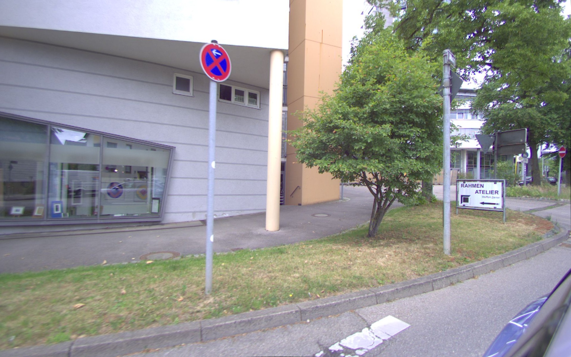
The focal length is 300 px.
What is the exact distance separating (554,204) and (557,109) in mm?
7850

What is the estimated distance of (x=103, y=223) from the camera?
912 cm

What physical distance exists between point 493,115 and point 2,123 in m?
24.8

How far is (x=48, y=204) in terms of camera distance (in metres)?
8.57

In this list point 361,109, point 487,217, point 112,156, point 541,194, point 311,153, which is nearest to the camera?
point 361,109

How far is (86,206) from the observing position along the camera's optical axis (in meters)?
11.4

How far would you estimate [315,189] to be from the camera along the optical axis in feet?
48.2

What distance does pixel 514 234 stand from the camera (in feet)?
21.8

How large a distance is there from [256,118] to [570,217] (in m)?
12.0

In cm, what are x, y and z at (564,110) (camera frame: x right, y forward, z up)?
(1751, 1827, 383)

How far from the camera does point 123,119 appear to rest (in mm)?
9407

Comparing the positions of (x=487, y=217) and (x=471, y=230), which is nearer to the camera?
(x=471, y=230)

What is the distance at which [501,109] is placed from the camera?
62.6 ft

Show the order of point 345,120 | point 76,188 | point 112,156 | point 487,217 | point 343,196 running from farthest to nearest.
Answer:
point 343,196 → point 76,188 → point 112,156 → point 487,217 → point 345,120

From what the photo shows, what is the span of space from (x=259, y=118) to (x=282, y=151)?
3.72 meters

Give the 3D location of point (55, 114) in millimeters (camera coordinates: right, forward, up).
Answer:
(-6624, 8652, 1708)

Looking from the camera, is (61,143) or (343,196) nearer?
(61,143)

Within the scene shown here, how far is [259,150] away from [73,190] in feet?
23.2

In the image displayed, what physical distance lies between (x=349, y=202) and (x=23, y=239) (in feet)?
38.2

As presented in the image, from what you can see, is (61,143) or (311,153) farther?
(61,143)

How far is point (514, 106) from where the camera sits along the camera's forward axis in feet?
58.6

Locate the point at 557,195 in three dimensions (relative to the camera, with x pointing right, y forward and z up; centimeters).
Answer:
(1556, 1665, -111)

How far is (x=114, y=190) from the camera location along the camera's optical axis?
11593 millimetres
